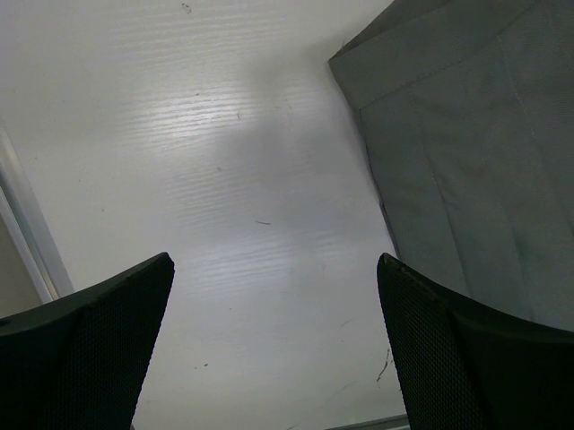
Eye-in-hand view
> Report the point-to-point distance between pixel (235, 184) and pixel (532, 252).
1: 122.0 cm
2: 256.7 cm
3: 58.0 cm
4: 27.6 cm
4
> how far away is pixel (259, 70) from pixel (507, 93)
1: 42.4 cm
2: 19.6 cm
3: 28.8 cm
2
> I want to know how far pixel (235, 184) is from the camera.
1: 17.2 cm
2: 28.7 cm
2
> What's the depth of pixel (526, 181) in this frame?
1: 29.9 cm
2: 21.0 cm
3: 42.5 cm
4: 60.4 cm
1
